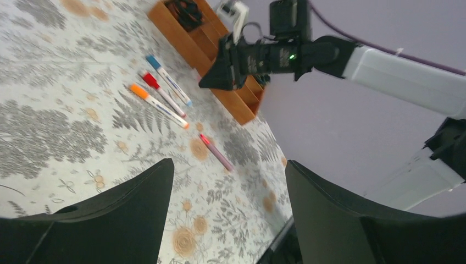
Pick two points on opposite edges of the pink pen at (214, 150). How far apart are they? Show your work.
Physical size ≈ 10.3 cm
Endpoints: (199, 134), (232, 170)
Apparent size = √((232 - 199)² + (170 - 134)²) = 49 px
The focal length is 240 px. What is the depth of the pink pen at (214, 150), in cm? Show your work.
Distance from the camera = focal length × physical size / apparent size = 240 × 10.3 / 49 = 50.4 cm
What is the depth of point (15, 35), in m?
0.290
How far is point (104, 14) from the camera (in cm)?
42.8
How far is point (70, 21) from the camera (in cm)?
36.2
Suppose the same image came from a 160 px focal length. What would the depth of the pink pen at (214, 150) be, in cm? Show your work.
Distance from the camera = focal length × physical size / apparent size = 160 × 10.3 / 49 = 33.6 cm
